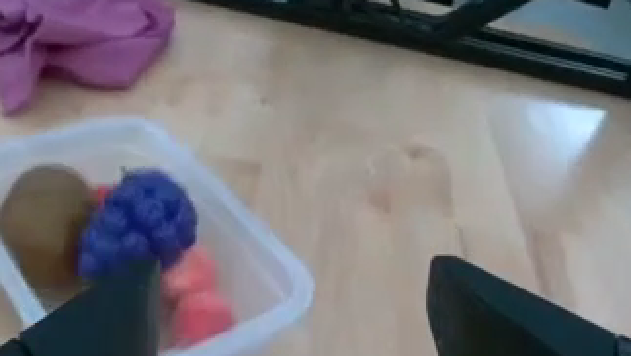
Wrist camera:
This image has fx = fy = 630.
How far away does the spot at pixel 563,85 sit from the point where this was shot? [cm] 70.2 centimetres
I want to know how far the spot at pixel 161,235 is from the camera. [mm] 286 millimetres
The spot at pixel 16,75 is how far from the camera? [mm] 452 millimetres
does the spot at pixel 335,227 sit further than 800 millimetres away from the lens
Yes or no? no
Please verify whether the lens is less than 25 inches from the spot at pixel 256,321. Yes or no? yes
